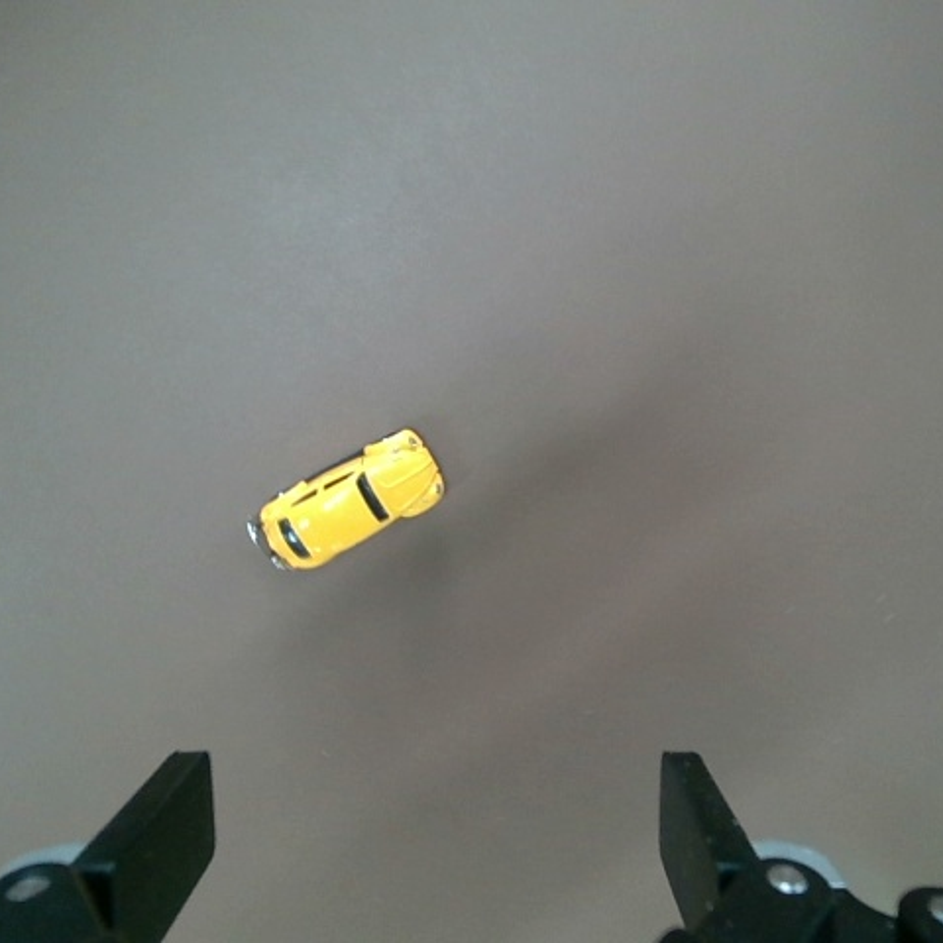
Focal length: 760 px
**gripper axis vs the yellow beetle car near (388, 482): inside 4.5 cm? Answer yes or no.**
No

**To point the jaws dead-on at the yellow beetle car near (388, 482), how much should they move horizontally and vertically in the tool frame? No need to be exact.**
Left 5 cm, up 4 cm

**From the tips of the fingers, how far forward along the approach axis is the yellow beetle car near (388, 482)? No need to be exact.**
About 27 cm

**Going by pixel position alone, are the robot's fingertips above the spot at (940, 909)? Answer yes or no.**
Yes

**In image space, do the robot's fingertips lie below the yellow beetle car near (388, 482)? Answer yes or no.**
Yes

